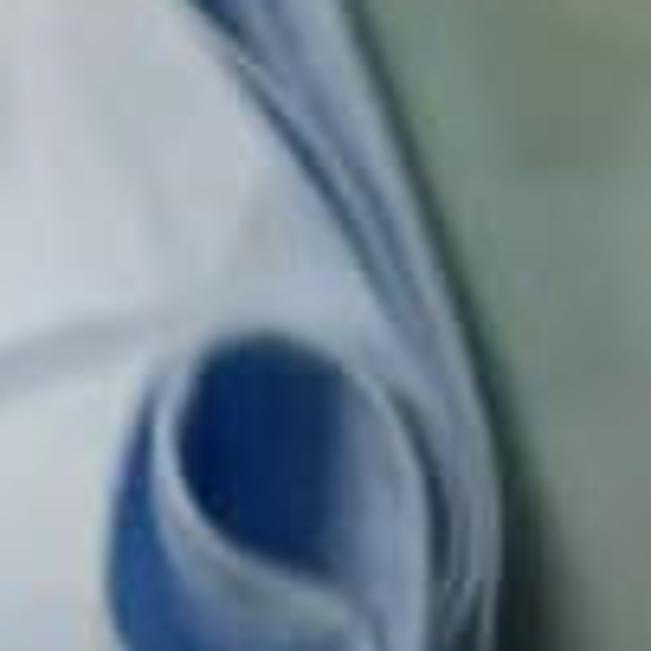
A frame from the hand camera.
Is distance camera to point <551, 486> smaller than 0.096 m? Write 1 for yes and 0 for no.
0

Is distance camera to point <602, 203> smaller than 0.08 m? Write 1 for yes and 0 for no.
0

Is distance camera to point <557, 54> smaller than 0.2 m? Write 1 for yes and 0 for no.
1

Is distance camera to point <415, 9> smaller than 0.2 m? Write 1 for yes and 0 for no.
1

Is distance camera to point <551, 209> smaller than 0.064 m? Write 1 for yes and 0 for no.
0

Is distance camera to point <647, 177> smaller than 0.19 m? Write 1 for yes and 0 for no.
1

